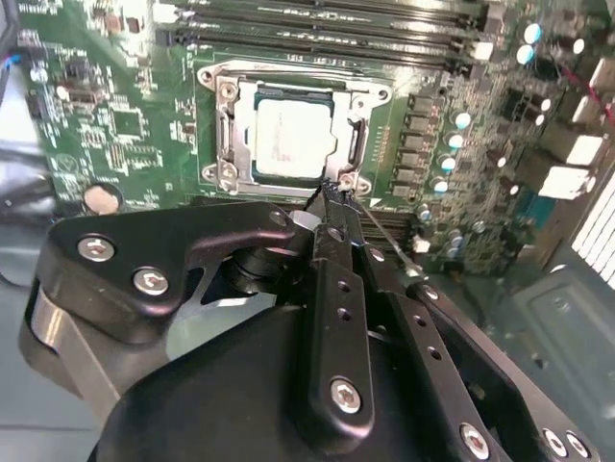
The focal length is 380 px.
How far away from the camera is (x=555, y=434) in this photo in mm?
79

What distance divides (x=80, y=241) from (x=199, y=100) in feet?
0.507

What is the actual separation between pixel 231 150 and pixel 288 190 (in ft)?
0.137

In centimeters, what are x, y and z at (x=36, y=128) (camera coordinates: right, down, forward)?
(-16.1, -6.0, 22.5)

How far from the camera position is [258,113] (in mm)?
202

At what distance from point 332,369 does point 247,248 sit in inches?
1.89

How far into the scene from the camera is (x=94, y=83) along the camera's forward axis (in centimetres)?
20.0

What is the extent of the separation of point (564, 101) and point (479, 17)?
71 millimetres

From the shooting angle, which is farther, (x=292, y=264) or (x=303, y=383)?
(x=292, y=264)

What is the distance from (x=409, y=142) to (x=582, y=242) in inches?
4.28

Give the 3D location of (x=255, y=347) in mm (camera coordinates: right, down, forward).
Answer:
(-9, 22, 72)

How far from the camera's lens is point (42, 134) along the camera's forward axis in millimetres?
215

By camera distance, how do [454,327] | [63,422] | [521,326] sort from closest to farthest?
1. [454,327]
2. [63,422]
3. [521,326]

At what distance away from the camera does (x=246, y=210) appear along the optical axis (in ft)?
0.348

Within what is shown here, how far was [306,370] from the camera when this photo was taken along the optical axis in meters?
0.066

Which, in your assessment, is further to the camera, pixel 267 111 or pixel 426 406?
pixel 267 111

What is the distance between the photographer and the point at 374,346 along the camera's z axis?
0.088 meters

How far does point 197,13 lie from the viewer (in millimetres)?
180

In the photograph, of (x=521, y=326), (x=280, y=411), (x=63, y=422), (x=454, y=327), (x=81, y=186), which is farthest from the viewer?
(x=81, y=186)

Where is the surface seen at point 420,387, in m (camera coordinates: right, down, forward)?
(0.022, 0.030, 0.073)

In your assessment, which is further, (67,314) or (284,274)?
(284,274)

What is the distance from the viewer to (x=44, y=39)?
0.619ft

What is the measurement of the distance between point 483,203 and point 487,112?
5.9 cm
